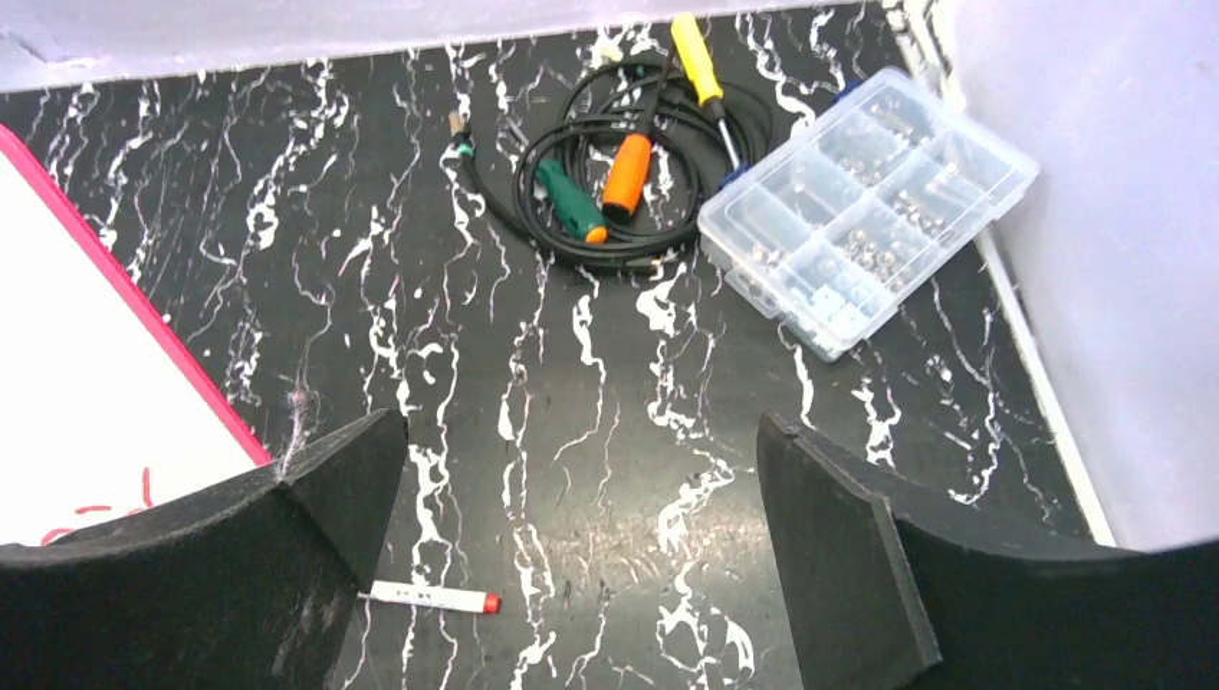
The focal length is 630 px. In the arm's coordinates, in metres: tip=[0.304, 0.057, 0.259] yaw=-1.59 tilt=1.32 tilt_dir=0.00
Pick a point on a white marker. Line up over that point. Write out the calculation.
White marker: pixel (396, 592)
Where the gripper would land: (626, 561)
Gap right in the picture: about -0.138 m
Gap up in the picture: about -0.016 m
Picture right, in the arm's axes = (cos(yaw), sin(yaw)) = (cos(-1.59), sin(-1.59)) = (-0.019, -1.000)
Picture up, in the arm's axes = (-sin(yaw), cos(yaw)) = (1.000, -0.019)
Move = gap right * picture right + gap up * picture up = -0.138 * (-0.019, -1.000) + (-0.016) * (1.000, -0.019) = (-0.013, 0.138) m
New position = tip + move = (0.304, 0.057) + (-0.013, 0.138) = (0.291, 0.195) m
Distance to move = sqrt((-0.013)^2 + 0.138^2) = 0.139 m
Lined up to begin with (within 0.02 m)? 0.139 >= 0.02, so no
